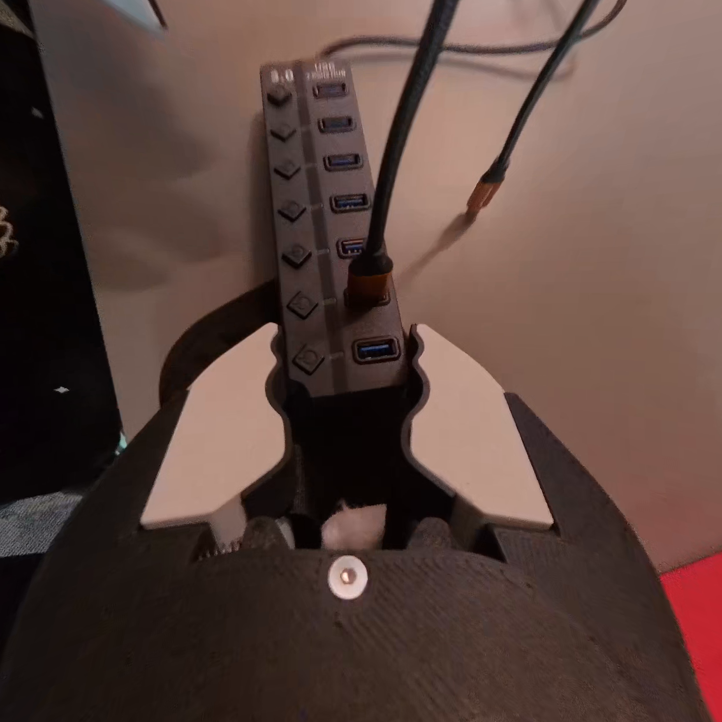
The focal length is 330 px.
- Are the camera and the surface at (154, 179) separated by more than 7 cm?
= Yes
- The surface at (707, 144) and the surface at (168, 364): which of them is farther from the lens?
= surface at (707, 144)
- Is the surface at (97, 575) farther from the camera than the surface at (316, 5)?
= No
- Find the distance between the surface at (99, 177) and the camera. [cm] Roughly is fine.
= 17
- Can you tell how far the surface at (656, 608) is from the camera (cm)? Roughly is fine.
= 5
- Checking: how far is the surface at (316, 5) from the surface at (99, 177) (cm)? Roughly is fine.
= 16
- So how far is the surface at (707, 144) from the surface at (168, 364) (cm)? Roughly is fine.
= 34
